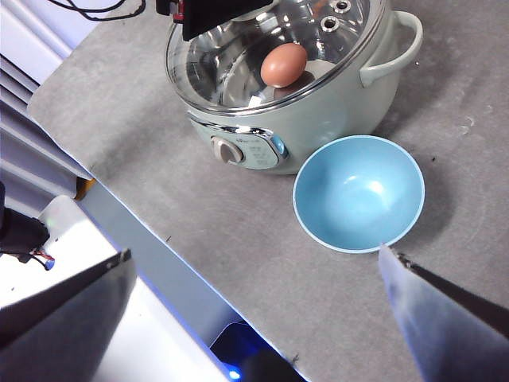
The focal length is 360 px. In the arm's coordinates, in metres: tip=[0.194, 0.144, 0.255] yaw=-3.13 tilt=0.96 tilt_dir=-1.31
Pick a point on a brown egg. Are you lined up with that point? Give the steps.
Brown egg: at (283, 65)
Where the gripper would land if it went straight down: (345, 350)
Offset right in the picture ≈ -0.025 m
Offset up in the picture ≈ 0.283 m
Picture right, in the arm's axes = (cos(yaw), sin(yaw)) = (cos(-3.13), sin(-3.13)) = (-1.000, -0.012)
Picture up, in the arm's axes = (-sin(yaw), cos(yaw)) = (0.012, -1.000)
Move = offset right × picture right + offset up × picture up = -0.025 × (-1.000, -0.012) + 0.283 × (0.012, -1.000) = (0.028, -0.283) m
Target = tip + move = (0.194, 0.144) + (0.028, -0.283) = (0.222, -0.139) m
Distance to move = √(0.028² + (-0.283)²) = 0.284 m
Lined up (within 0.02 m)? 0.284 ≥ 0.02, so no
